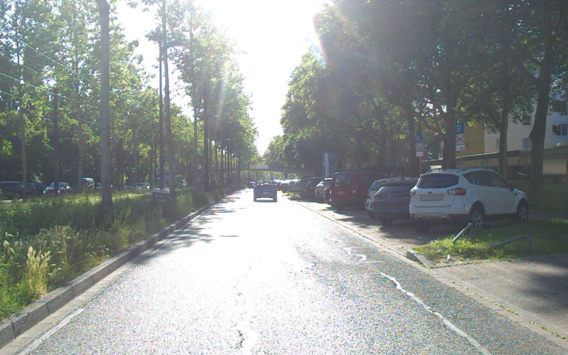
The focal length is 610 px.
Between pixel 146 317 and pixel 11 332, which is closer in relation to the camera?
pixel 11 332

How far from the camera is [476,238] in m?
13.2

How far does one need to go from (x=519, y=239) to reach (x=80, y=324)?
375 inches

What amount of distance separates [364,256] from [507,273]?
323cm

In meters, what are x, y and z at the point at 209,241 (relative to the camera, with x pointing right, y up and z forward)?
(-1.88, -1.53, 15.24)

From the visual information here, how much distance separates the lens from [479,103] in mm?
54043

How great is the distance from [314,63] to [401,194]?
23951mm

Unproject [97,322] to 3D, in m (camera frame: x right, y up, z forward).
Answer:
(-2.03, -1.50, 6.56)

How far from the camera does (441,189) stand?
52.7ft

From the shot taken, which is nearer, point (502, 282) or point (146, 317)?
point (146, 317)

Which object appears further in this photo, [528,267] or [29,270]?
[528,267]

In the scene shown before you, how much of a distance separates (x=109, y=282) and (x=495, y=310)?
5.41 meters

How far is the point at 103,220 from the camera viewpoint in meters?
14.0

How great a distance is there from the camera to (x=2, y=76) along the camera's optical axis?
3649cm

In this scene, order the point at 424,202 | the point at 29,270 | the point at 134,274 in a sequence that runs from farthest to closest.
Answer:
the point at 424,202 > the point at 134,274 > the point at 29,270

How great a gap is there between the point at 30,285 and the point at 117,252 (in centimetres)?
447

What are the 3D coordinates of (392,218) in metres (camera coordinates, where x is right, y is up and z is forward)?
(3.58, -1.30, 20.29)

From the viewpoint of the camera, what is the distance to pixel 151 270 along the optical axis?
34.2 feet

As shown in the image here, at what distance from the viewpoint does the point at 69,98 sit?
178 feet

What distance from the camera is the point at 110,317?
6.74 meters

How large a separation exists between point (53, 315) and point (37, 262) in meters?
0.88

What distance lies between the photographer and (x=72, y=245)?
10.0 m

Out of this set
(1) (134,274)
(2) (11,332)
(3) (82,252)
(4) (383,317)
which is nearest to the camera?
(2) (11,332)
